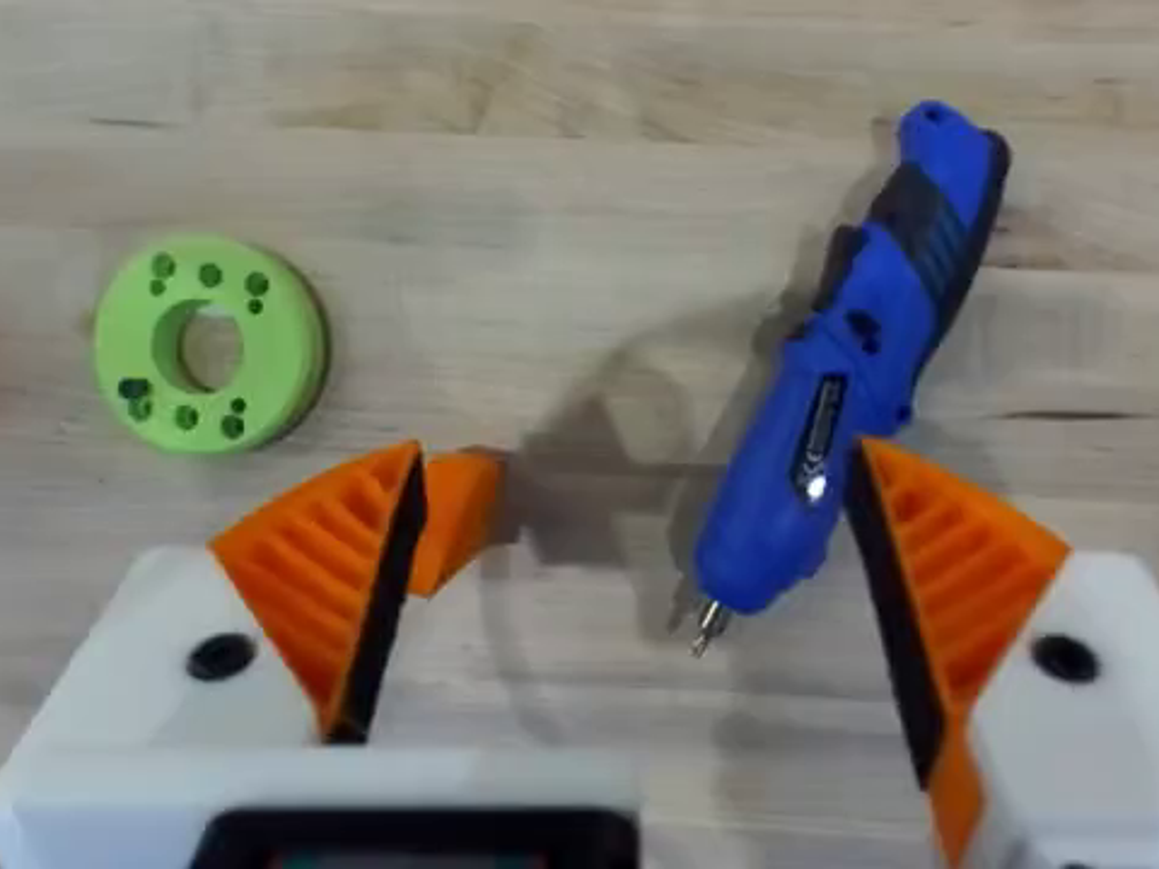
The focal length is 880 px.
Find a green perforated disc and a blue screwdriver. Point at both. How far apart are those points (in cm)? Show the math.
Green perforated disc: pixel (194, 273), depth ≈ 34.9 cm
Blue screwdriver: pixel (904, 261), depth ≈ 32.1 cm
Gap in the image plane ≈ 27.1 cm
Depth gap = 34.9 - 32.1 = 2.8 cm
Straight-line distance = sqrt(gap in the image plane^2 + depth gap^2) = sqrt(27.1^2 + 2.8^2) = 27.2 cm
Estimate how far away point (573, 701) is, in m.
0.368
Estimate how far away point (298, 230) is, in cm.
36.7
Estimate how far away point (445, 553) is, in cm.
30.1
